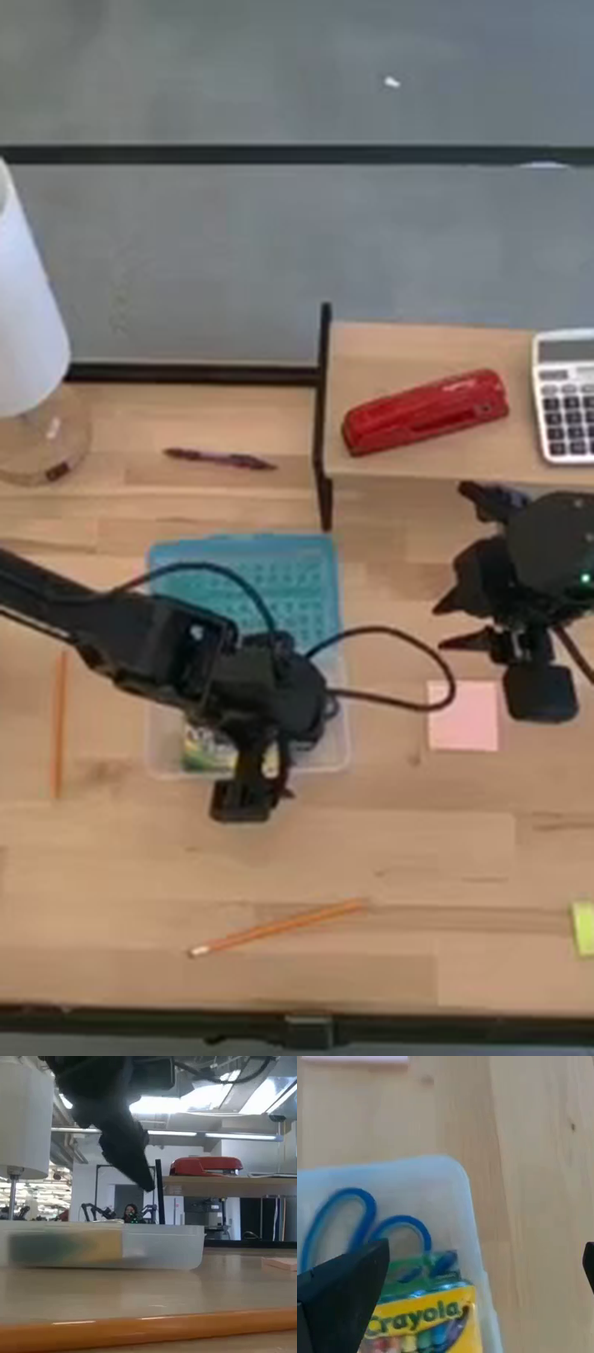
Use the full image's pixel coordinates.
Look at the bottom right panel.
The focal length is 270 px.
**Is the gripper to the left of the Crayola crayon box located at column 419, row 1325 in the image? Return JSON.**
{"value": false}

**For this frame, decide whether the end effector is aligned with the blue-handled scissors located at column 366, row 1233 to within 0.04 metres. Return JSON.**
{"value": false}

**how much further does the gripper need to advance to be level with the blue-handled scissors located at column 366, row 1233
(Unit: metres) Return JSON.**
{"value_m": 0.061}

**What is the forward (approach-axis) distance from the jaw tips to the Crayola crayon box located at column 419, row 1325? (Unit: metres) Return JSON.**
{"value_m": 0.010}

